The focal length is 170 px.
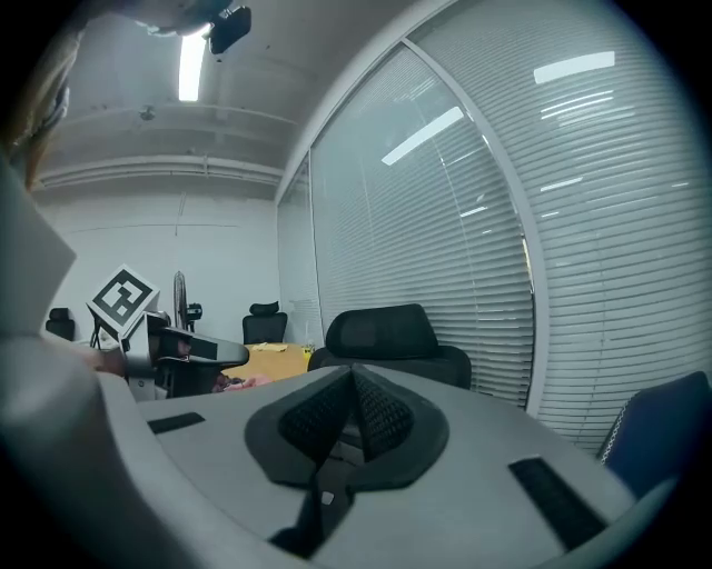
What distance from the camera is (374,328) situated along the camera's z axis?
1.770ft

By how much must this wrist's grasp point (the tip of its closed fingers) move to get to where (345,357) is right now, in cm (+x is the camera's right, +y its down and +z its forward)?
(-2.9, 21.2, 44.6)

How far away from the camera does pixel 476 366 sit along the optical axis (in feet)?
1.343

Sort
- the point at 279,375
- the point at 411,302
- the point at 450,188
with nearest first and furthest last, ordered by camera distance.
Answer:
the point at 450,188 → the point at 411,302 → the point at 279,375

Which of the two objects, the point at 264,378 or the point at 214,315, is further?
the point at 214,315

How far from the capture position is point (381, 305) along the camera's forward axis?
0.710m

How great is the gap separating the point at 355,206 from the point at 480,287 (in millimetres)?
665

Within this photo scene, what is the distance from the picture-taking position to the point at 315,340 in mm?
1205

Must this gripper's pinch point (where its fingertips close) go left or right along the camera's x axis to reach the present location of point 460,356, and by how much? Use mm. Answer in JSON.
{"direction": "right", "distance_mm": 306}

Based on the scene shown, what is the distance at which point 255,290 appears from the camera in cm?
191.4

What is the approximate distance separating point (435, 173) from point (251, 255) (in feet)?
7.146

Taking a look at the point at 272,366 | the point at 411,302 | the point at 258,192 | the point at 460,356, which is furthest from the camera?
the point at 258,192

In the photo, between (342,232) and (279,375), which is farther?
(342,232)

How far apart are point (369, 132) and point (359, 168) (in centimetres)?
20.3

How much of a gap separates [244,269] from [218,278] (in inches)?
13.20

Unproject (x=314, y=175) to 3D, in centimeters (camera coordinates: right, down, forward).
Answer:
(-32.4, -82.8, 116.8)

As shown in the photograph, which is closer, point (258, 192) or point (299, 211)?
point (299, 211)

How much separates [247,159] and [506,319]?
2976 mm

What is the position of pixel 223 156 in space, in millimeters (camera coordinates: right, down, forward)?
(-1789, -1687, 1596)

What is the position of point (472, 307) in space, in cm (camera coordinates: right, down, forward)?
(33.7, 7.6, 42.9)

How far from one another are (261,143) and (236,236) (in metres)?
1.364

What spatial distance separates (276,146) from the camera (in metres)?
1.884

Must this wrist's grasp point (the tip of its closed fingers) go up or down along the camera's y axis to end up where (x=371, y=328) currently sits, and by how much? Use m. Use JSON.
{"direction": "down", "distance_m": 0.105}

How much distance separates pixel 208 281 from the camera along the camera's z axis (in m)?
1.643

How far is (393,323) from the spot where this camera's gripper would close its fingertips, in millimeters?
434

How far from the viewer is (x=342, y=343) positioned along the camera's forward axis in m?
0.559

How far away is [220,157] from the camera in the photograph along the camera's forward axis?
1.581m
